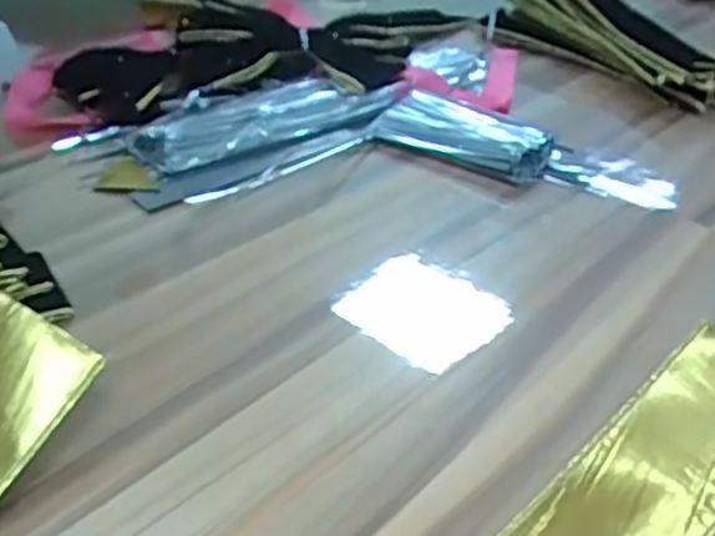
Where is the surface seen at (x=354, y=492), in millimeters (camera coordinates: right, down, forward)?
(-1, 98, 333)

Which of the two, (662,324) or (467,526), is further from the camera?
(662,324)

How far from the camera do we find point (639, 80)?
2.472 feet

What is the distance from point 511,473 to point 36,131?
48.9cm

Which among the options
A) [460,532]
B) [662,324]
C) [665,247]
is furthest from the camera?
[665,247]

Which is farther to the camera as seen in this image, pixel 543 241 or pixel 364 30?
pixel 364 30

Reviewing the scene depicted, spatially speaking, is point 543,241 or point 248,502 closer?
point 248,502

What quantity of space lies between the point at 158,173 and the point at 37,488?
0.29m

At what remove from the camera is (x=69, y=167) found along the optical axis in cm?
58.0

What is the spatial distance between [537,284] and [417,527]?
187 millimetres

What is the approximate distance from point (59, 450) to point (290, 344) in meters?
0.13

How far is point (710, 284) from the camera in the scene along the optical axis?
467mm

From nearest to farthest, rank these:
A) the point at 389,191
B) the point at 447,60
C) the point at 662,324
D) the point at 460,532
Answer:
the point at 460,532 < the point at 662,324 < the point at 389,191 < the point at 447,60

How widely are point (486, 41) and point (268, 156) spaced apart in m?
0.35

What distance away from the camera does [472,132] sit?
594mm

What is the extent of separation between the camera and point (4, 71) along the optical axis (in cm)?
67.7

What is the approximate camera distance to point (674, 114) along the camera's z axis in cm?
67.8

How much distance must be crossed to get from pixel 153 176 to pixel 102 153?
0.210 ft

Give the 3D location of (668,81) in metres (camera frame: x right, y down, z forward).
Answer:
(0.275, -0.165, 0.679)

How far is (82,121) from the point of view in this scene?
65.0 cm

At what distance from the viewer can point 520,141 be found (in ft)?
1.89

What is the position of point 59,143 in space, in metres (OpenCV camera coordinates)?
(-0.236, -0.098, 0.606)

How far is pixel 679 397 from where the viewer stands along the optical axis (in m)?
0.36
